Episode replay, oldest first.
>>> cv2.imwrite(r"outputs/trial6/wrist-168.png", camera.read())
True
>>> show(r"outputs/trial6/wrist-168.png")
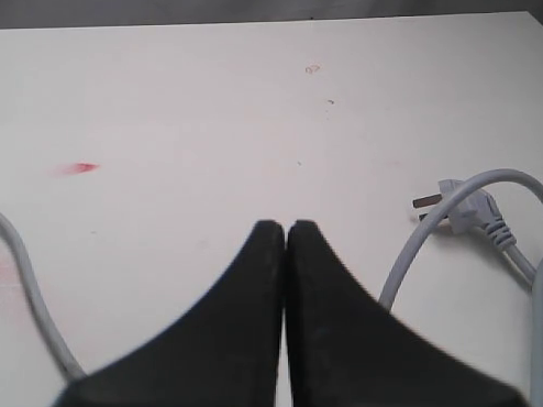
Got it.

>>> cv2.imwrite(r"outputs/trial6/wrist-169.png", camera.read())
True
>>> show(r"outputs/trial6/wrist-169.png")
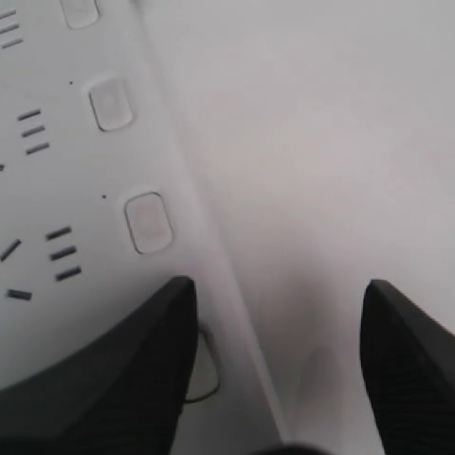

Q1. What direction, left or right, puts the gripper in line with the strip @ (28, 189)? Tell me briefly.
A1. Left.

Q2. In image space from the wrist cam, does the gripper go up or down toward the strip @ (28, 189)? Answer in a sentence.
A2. I'd say up.

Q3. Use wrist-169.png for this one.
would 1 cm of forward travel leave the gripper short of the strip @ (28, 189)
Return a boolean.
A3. True

